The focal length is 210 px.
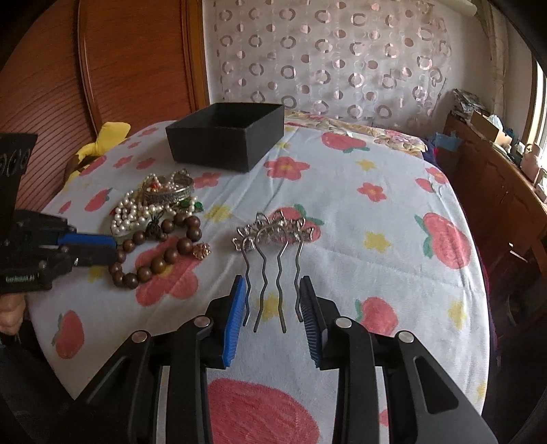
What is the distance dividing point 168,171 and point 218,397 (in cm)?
27.1

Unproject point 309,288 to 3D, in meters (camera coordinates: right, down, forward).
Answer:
(0.019, 0.030, 0.106)

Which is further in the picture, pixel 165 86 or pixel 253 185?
pixel 165 86

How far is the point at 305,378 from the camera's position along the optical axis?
0.330 feet

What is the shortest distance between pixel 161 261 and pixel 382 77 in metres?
2.088

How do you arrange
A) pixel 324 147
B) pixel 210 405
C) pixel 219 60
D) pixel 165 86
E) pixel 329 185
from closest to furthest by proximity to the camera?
pixel 210 405 < pixel 329 185 < pixel 324 147 < pixel 165 86 < pixel 219 60

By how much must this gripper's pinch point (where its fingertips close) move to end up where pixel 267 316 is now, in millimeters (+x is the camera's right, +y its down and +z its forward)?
(-5, 20, 0)

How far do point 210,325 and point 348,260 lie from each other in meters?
0.120

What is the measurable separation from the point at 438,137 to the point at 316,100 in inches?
45.75

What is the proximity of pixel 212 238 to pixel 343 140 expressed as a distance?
27.1cm

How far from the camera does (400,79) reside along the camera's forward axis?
123.0 cm

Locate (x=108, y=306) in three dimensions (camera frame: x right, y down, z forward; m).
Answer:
(-0.136, 0.063, 0.126)

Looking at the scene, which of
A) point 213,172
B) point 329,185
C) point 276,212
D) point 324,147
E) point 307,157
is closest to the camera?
point 276,212

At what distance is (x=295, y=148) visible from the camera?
0.292 metres

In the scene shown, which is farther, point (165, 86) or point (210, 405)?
point (165, 86)

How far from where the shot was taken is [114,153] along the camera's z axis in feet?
1.127

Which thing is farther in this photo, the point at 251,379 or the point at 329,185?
the point at 329,185

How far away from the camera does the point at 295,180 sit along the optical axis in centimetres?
23.3

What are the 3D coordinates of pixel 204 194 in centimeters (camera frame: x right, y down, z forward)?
(-7.4, -3.8, 21.8)

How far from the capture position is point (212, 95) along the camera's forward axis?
1.942 m

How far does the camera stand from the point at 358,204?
20.4cm

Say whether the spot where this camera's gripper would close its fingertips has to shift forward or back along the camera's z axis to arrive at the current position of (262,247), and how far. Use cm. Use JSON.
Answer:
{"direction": "forward", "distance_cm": 3.9}

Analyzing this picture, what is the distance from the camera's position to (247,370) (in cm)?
10.5

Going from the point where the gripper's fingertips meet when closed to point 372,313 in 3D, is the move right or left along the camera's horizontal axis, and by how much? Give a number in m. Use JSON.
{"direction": "right", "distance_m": 0.068}

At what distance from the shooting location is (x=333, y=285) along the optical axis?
0.471 feet

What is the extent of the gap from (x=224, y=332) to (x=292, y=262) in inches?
3.65

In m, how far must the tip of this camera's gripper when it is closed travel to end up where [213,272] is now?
0.052
